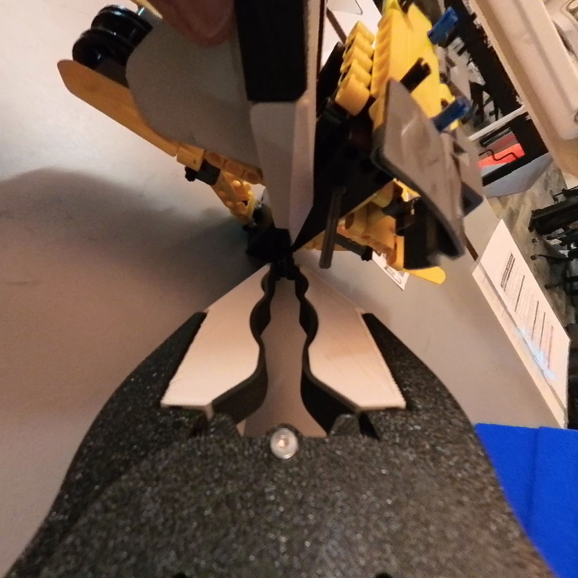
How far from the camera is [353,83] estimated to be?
73 mm

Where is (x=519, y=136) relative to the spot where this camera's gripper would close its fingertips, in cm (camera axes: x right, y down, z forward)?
(121.2, -78.7, 112.5)

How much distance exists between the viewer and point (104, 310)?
0.395 feet

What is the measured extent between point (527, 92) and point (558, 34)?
3.2 cm

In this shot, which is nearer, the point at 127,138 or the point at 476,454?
the point at 476,454

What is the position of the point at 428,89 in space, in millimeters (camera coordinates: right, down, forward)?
(47, -67, 81)

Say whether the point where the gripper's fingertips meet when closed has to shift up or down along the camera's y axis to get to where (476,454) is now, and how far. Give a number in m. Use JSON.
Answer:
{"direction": "down", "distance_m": 0.051}

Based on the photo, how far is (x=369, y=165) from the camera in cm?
8.6

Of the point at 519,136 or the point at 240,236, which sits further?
the point at 519,136

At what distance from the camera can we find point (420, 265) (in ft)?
0.245

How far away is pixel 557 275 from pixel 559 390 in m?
4.303

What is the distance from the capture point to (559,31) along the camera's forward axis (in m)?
0.167

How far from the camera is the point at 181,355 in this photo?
77mm

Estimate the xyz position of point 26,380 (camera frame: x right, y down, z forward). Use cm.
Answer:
(-11.0, 3.9, 10.2)

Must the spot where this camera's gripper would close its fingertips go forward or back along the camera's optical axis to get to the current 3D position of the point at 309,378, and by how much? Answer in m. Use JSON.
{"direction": "back", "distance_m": 0.081}

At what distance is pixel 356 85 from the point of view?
0.073m

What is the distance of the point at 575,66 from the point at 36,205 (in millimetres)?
344

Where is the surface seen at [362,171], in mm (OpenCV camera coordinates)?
(26, -41, 86)

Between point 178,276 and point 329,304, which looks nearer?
point 329,304

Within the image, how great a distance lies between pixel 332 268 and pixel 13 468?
0.202 metres

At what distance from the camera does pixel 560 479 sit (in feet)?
0.584

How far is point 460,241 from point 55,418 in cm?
16.5

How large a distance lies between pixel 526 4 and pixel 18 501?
38.5 centimetres

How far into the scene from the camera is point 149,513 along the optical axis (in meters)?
0.042

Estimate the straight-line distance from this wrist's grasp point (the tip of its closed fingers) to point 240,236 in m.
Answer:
0.044

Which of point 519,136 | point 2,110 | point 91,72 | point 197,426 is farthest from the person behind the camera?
point 519,136

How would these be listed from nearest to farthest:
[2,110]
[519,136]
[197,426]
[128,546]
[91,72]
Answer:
1. [128,546]
2. [197,426]
3. [91,72]
4. [2,110]
5. [519,136]
